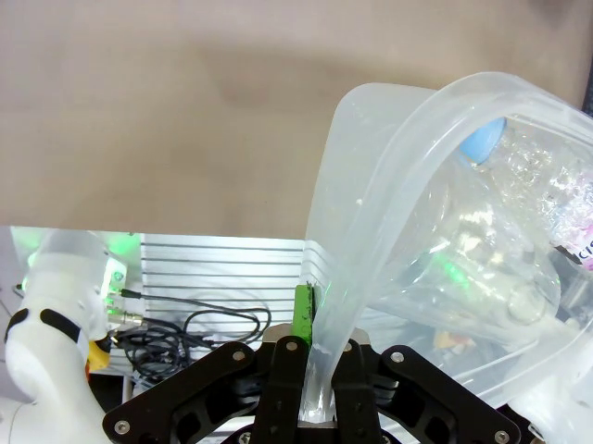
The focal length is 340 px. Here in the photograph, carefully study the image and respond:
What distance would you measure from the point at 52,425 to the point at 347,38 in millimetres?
484

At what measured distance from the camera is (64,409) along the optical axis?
24.7cm

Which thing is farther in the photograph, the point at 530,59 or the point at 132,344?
the point at 132,344

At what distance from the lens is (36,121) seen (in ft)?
0.812

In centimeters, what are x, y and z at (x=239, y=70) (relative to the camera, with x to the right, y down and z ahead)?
(-5.2, -14.3, 28.3)

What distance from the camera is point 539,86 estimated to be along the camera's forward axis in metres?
0.367

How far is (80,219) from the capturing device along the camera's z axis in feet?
1.031

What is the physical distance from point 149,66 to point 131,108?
0.143 feet

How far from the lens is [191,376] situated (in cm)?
9.1

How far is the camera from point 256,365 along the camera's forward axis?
100 mm

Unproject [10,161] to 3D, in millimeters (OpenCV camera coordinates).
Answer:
(-300, -69, 256)

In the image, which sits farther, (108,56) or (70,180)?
(70,180)

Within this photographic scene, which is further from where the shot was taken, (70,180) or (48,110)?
(70,180)

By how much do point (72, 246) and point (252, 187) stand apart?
1.013 feet

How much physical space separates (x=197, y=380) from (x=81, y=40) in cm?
30.2

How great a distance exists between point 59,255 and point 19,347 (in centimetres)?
17.2

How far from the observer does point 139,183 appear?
314 mm

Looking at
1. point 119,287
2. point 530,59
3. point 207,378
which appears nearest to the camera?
point 207,378

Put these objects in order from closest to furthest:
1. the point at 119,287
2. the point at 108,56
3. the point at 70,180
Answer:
the point at 108,56 → the point at 70,180 → the point at 119,287

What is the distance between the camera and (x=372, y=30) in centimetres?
28.9

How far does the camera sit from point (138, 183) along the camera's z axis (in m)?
0.314

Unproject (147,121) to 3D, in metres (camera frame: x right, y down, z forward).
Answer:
(-0.140, -0.099, 0.285)

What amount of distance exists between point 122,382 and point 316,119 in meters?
0.717
